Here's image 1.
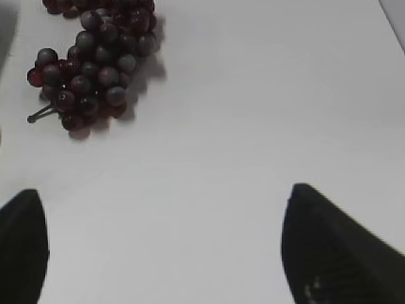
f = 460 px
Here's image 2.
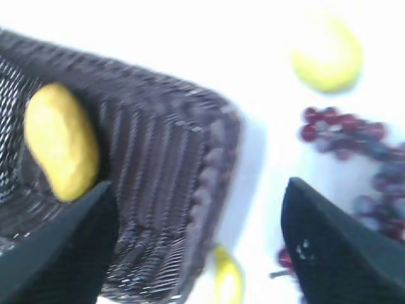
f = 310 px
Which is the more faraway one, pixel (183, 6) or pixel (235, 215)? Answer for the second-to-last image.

pixel (183, 6)

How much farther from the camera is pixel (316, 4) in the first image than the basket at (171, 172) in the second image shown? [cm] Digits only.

15.2

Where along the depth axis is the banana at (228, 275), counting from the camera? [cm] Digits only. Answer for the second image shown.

34.0

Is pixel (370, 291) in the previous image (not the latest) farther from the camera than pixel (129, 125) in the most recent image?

No.

